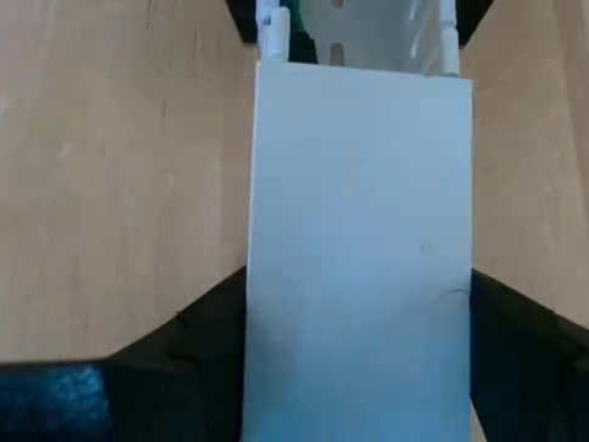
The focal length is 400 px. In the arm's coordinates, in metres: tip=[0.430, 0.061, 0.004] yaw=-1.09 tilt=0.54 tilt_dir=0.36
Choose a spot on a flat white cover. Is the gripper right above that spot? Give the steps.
Flat white cover: pixel (361, 184)
Where the gripper would land: (357, 290)
Offset right in the picture ≈ -0.003 m
Offset up in the picture ≈ 0.023 m
Picture right, in the arm's axes = (cos(yaw), sin(yaw)) = (cos(-1.09), sin(-1.09)) = (0.462, -0.887)
Picture up, in the arm's axes = (-sin(yaw), cos(yaw)) = (0.887, 0.462)
Move = offset right × picture right + offset up × picture up = -0.003 × (0.462, -0.887) + 0.023 × (0.887, 0.462) = (0.019, 0.013) m
New position = tip + move = (0.430, 0.061) + (0.019, 0.013) = (0.449, 0.074) m
Length of the move = √(0.019² + 0.013²) = 0.023 m
Lined up (within 0.02 m)? 0.023 ≥ 0.02, so no
